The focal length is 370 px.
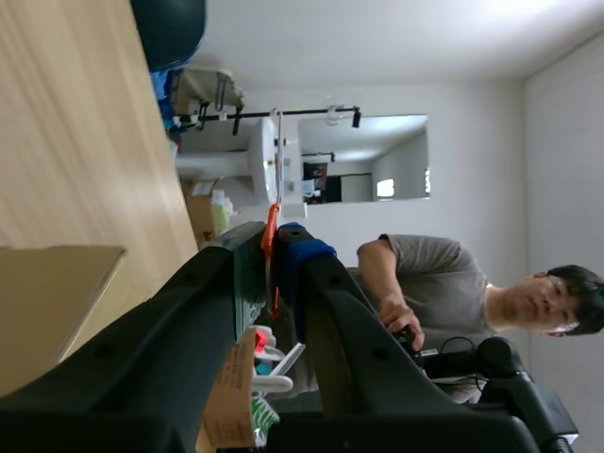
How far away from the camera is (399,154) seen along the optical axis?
2.829 metres

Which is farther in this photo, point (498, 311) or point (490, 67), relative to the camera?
point (490, 67)

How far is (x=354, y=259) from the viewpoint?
2.665m

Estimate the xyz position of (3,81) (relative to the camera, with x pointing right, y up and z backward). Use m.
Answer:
(-0.199, 0.094, -0.238)

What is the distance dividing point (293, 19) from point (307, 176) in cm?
127.4

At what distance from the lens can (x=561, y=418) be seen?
77.2cm

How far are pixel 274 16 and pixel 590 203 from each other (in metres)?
1.956

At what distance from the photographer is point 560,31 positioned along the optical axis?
1.866 m

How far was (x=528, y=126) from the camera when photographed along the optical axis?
2505mm

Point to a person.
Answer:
(444,283)

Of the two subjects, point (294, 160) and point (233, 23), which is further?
point (294, 160)

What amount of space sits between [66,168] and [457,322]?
1015 millimetres

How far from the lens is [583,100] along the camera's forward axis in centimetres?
201.5

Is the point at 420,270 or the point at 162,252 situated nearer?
the point at 162,252

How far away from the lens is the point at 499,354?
0.920m

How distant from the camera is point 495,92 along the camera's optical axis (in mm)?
2536

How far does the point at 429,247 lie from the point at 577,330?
1.410 feet

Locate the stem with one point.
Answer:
(271,227)

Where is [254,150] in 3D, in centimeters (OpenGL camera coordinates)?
(-32.6, 45.5, -226.4)
